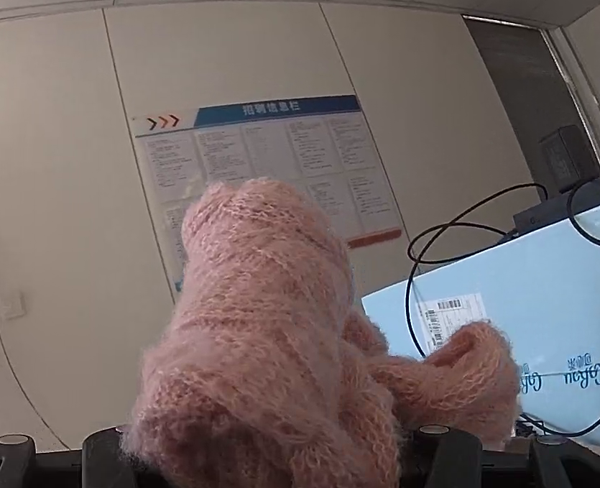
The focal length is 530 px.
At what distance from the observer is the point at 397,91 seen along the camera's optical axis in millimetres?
2861

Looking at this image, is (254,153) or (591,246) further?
(254,153)

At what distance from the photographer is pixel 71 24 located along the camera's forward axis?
217.6cm

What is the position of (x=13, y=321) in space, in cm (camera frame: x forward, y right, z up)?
(177.9, -106.1, -27.6)

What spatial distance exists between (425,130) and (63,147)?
73.63 inches

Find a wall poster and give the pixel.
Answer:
(266, 166)

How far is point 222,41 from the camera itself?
8.147 feet

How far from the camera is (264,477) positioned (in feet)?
0.291

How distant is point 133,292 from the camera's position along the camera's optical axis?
2006mm

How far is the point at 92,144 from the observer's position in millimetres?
2087

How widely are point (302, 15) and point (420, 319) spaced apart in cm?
247.3

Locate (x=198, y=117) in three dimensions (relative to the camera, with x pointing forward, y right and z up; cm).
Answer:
(232.3, -44.6, 56.6)

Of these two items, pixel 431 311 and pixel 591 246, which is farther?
pixel 431 311

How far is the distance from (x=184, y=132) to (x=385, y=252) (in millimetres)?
1080

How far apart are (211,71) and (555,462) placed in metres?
2.524

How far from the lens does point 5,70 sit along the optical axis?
6.545ft

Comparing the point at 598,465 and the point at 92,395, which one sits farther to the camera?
the point at 92,395

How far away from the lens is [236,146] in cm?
236.0
